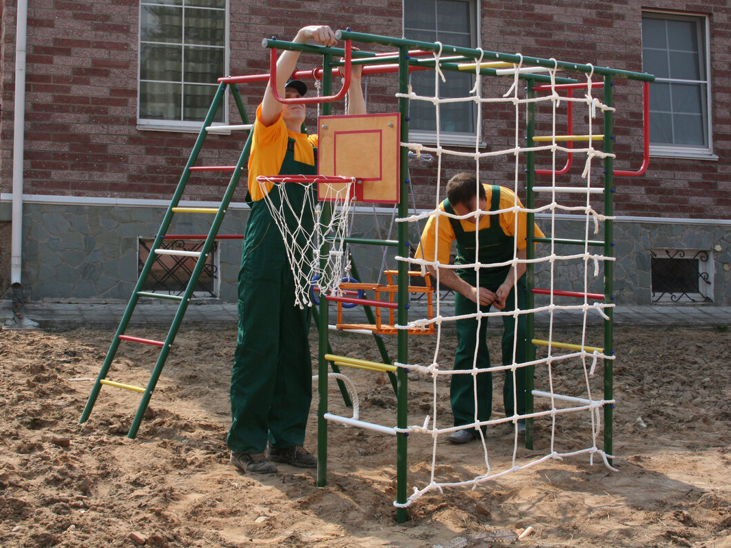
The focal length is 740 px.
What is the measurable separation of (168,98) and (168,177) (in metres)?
1.01

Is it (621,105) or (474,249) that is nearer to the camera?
(474,249)

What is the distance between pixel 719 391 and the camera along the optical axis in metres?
6.07

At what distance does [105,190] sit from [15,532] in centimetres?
620

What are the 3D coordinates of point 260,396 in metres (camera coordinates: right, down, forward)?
(-0.56, 0.65, 3.96)

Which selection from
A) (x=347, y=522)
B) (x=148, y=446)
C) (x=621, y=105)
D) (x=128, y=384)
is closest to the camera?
(x=347, y=522)

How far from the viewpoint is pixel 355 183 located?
11.7 feet

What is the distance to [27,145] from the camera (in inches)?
329

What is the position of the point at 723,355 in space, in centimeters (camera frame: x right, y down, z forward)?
(364, 83, 754)

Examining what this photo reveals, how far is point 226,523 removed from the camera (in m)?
3.33

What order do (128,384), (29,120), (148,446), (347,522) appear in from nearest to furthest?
(347,522), (148,446), (128,384), (29,120)

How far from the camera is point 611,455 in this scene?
434 cm

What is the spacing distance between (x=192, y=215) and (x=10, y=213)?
6.59ft

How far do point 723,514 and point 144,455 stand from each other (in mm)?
2974

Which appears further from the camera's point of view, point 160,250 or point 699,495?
point 160,250

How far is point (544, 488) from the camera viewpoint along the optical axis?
384 cm

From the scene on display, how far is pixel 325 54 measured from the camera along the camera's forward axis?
12.2 feet

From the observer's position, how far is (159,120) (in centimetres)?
893

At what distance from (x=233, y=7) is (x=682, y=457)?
720 cm

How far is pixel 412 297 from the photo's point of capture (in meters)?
10.1

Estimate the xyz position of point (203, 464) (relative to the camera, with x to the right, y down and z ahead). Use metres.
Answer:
(-0.89, 1.04, 4.07)

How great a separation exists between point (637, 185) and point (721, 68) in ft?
7.35
